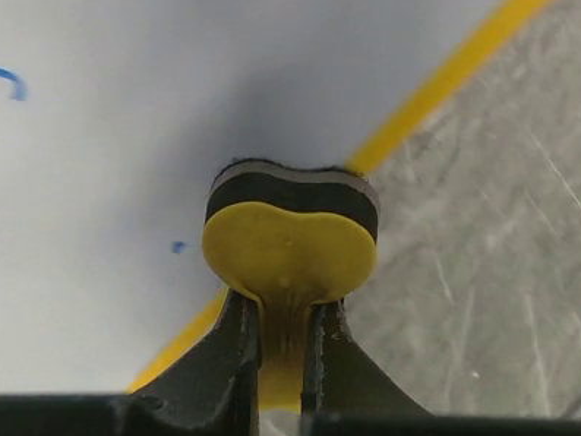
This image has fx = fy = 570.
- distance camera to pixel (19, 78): 0.126 m
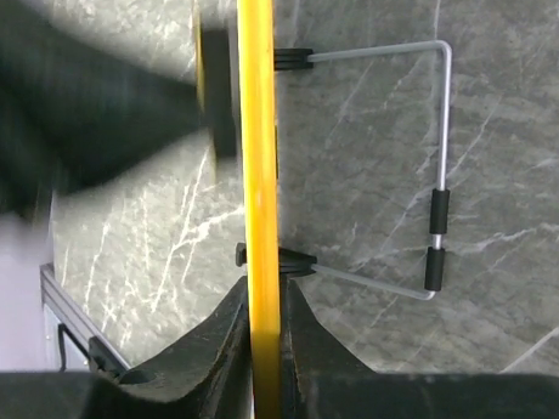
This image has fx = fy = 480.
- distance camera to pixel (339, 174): 0.336 m
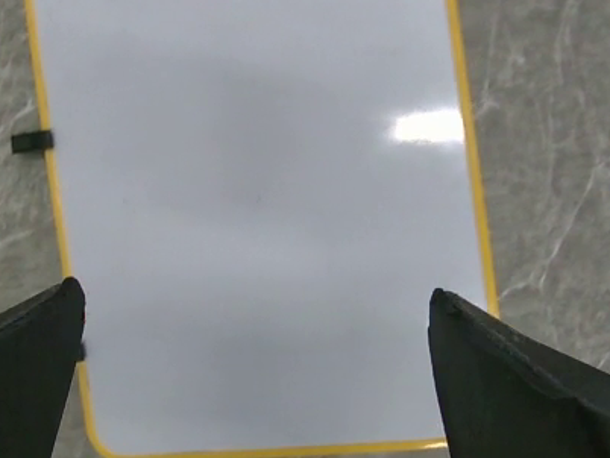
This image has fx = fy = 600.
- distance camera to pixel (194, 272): 0.396 m
